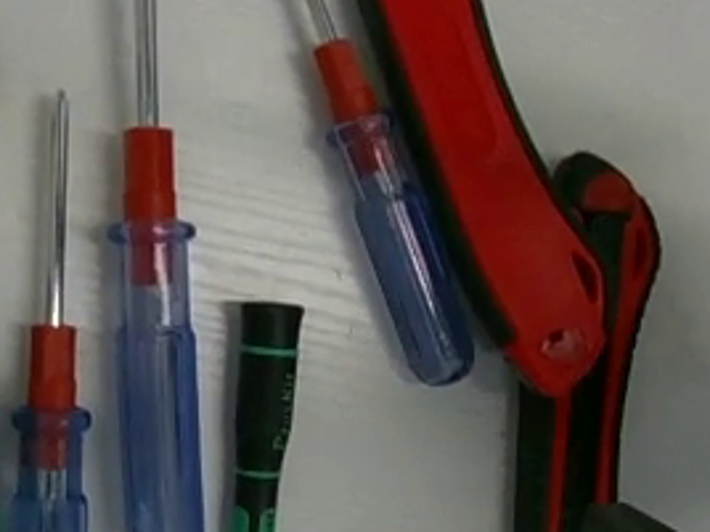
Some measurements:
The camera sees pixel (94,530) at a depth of 27.6 centimeters.
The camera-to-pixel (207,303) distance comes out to 29.0 centimeters.
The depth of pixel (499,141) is 29.7 centimeters.
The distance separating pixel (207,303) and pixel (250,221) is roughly 2.6 centimeters.
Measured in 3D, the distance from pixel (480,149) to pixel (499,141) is 0.6 centimeters.
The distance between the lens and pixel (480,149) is 29.6 centimeters.
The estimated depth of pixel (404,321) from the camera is 30.1 centimeters.
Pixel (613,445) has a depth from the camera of 32.0 centimeters.
